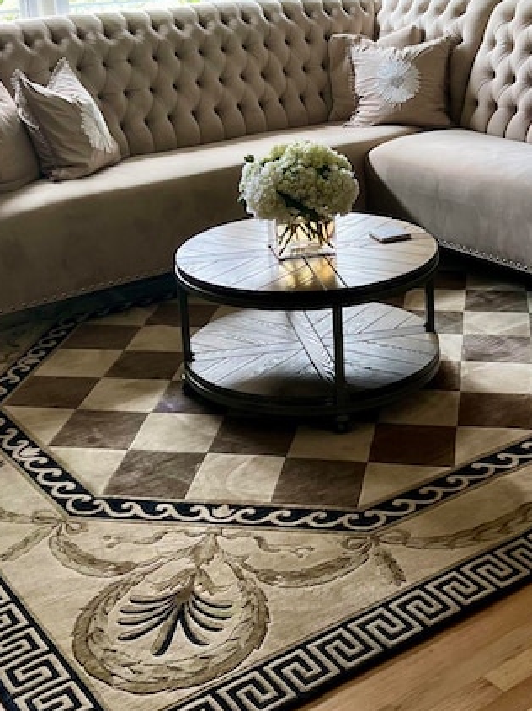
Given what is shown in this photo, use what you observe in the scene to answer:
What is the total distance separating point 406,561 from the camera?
2.38m

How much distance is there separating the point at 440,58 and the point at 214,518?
8.48 feet

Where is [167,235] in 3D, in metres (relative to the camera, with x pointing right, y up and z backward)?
(-0.36, 0.44, -3.87)

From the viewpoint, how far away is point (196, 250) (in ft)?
10.4

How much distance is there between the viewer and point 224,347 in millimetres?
3326

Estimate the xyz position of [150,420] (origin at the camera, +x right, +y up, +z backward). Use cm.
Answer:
(-32, -18, -309)

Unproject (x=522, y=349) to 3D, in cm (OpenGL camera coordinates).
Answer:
(82, 2, -336)

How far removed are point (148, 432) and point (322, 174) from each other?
86 centimetres

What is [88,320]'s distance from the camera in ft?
12.7

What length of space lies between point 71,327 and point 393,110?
5.43 feet

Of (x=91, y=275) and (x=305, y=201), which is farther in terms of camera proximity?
(x=91, y=275)

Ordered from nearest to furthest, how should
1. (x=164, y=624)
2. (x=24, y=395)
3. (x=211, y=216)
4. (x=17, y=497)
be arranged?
(x=164, y=624) < (x=17, y=497) < (x=24, y=395) < (x=211, y=216)

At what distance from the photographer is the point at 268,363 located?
10.5 ft

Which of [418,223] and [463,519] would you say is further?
[418,223]

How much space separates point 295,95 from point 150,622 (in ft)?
9.64

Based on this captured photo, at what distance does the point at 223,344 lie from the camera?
335cm

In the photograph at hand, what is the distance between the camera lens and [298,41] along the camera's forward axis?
4663 mm

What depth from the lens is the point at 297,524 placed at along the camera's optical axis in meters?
2.55

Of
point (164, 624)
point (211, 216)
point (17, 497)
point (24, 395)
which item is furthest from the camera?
point (211, 216)

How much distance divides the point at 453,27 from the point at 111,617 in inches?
125

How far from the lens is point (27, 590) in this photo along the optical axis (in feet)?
7.85

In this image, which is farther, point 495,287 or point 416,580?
point 495,287

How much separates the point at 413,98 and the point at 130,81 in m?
1.18
